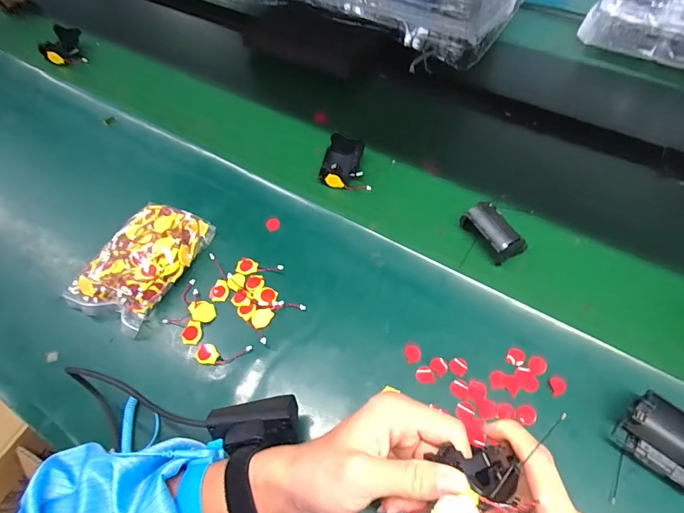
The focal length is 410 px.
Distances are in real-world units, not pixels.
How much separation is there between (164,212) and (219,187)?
83 mm

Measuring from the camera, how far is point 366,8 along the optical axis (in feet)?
2.165

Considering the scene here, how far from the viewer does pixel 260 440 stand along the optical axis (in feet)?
0.976

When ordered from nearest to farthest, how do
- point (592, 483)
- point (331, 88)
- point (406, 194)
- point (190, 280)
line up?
point (592, 483), point (190, 280), point (406, 194), point (331, 88)

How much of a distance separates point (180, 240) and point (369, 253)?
0.211 meters

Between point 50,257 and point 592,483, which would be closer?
point 592,483

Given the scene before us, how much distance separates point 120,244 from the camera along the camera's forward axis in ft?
1.460

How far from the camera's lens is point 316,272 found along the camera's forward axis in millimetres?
451

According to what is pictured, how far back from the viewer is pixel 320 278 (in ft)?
1.466

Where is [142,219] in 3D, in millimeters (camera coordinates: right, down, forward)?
(-230, -43, 468)

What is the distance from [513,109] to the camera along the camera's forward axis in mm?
600

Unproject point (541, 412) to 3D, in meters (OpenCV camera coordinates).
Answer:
(0.180, 0.141, 0.365)

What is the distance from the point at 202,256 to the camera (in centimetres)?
46.6

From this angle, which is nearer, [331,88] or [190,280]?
[190,280]

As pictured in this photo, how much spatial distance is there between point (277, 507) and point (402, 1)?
67.7 centimetres

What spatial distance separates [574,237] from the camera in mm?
466

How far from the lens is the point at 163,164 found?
0.558 meters

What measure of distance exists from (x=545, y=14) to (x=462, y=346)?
0.715 meters

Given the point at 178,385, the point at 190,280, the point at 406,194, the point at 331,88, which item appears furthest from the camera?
the point at 331,88

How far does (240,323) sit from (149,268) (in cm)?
11.2

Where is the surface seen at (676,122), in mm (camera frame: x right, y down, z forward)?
(576, -231, 697)

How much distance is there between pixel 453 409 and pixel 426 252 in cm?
17.9

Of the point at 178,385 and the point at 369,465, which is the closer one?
the point at 369,465
